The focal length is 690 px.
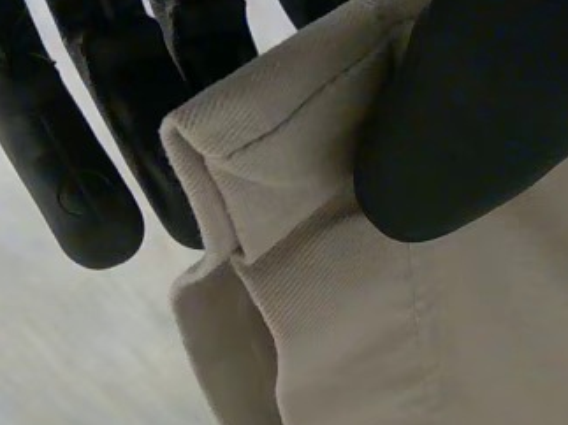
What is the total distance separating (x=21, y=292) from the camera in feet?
1.940

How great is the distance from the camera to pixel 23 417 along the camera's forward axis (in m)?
0.554

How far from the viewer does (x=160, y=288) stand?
1.960ft

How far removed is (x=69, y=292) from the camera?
0.593m

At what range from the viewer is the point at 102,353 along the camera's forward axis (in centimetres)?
57.5

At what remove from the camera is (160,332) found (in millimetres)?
584

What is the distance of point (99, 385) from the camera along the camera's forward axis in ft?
1.856

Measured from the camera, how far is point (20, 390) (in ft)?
1.845
